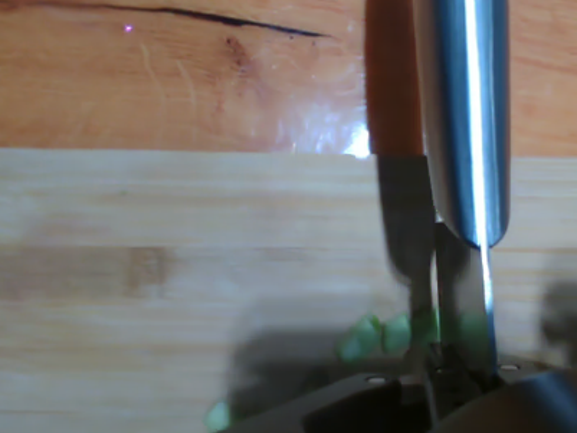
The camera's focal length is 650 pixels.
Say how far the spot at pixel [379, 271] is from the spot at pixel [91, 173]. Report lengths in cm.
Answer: 11.3 centimeters
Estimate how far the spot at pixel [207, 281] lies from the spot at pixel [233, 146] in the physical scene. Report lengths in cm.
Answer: 5.7 centimeters
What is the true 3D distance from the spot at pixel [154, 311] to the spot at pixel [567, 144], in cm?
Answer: 17.7 centimeters
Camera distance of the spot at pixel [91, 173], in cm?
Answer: 24.9 centimeters
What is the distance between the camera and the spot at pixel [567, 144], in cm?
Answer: 25.9 centimeters
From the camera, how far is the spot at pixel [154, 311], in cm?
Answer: 24.6 centimeters
